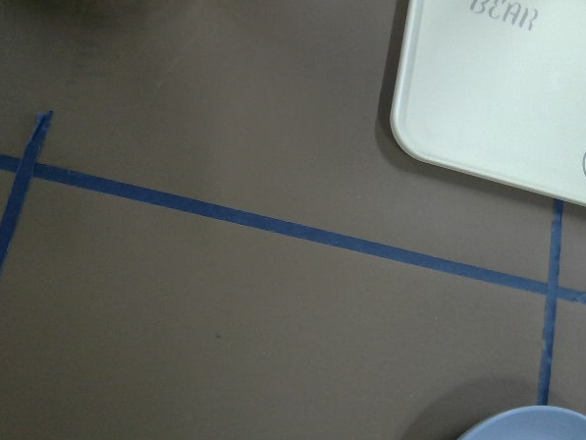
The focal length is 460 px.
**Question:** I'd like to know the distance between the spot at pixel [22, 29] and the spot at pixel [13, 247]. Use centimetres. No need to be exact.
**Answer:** About 15 cm

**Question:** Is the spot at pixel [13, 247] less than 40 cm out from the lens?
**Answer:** Yes

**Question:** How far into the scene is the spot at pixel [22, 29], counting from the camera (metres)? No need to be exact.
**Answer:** About 0.32 m

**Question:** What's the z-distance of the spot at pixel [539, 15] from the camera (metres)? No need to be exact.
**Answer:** About 0.40 m

